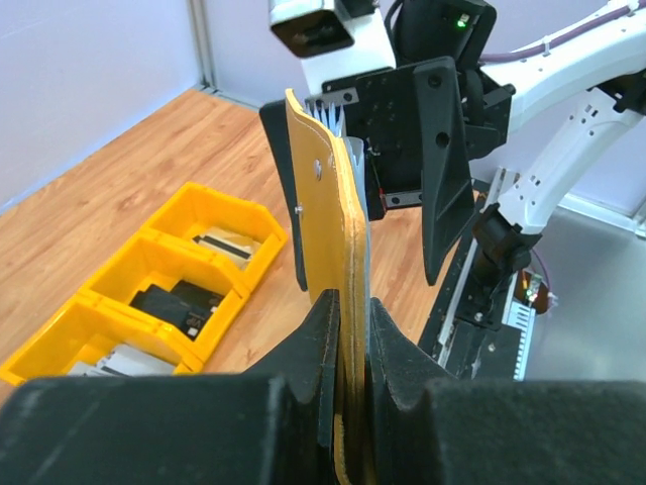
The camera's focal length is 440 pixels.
**How far does the camera sit from pixel column 203, row 291? Report lengths in cm.**
65.7 centimetres.

**Find the depth of pixel column 604, row 52. Report lengths in cm.**
38.4 centimetres.

**Distance from pixel column 177, row 98 to pixel column 203, row 291? Report lengths in cm.**
55.7 centimetres.

**So how far away from us is pixel column 76, row 23 in this picture? Report lengths in cm.**
76.8 centimetres.

**Work out how far pixel column 235, row 314 is from the camera's viewpoint. Report lengths in cm.**
62.0 centimetres.

**Compare pixel column 177, row 98 with pixel column 56, row 103: which one is closer to the camera?**
Pixel column 56, row 103.

